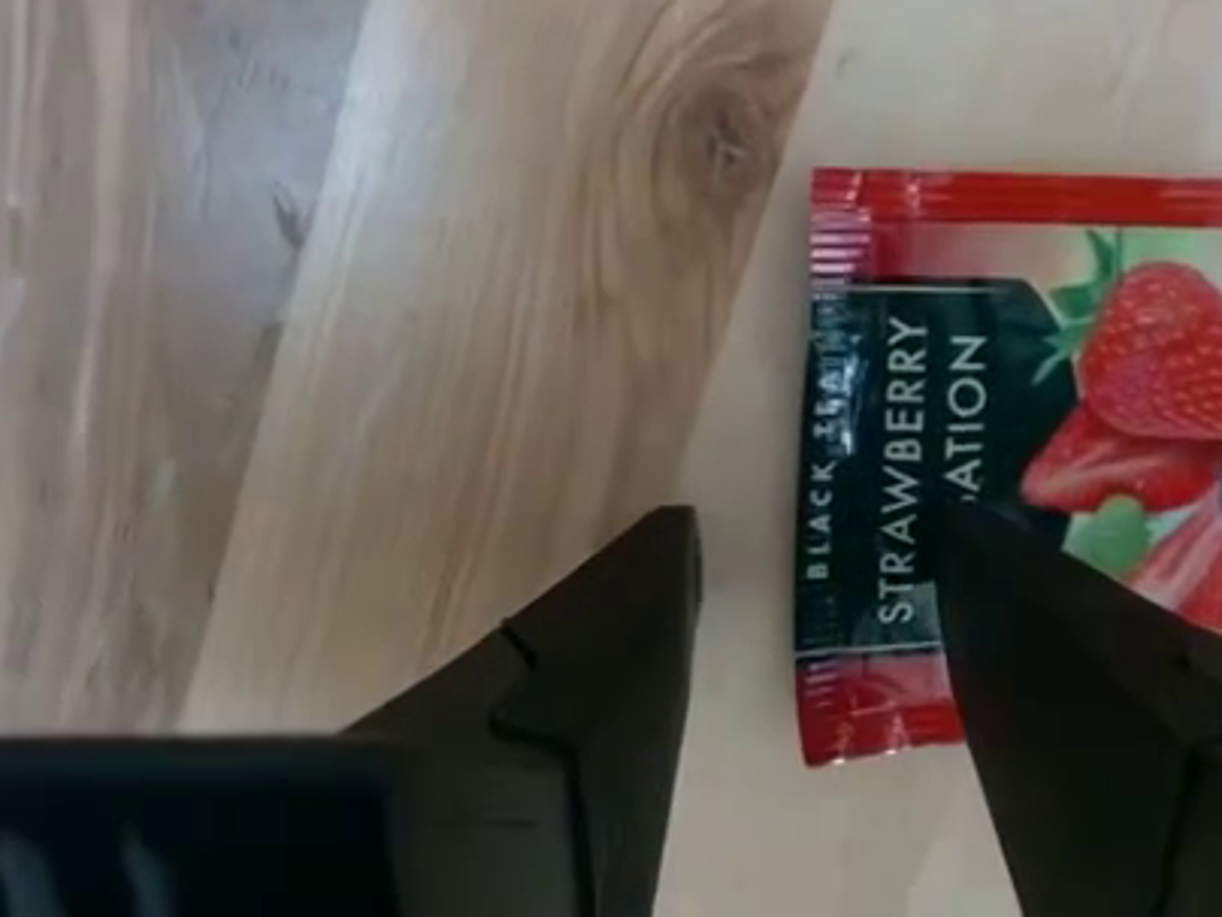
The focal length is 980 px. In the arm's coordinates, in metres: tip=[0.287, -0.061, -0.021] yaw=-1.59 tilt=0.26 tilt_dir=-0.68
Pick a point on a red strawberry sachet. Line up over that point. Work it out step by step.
Red strawberry sachet: at (1135, 358)
Spot straight below the gripper: (819, 552)
Error right in the picture ≈ 0.028 m
Error up in the picture ≈ 0.024 m
Picture right, in the arm's axes = (cos(yaw), sin(yaw)) = (cos(-1.59), sin(-1.59)) = (-0.019, -1.000)
Picture up, in the arm's axes = (-sin(yaw), cos(yaw)) = (1.000, -0.019)
Move = error right × picture right + error up × picture up = 0.028 × (-0.019, -1.000) + 0.024 × (1.000, -0.019) = (0.023, -0.028) m
New position = tip + move = (0.287, -0.061) + (0.023, -0.028) = (0.310, -0.089) m
Length of the move = √(0.023² + (-0.028)²) = 0.036 m
Already lined up (within 0.02 m)? 0.036 ≥ 0.02, so no
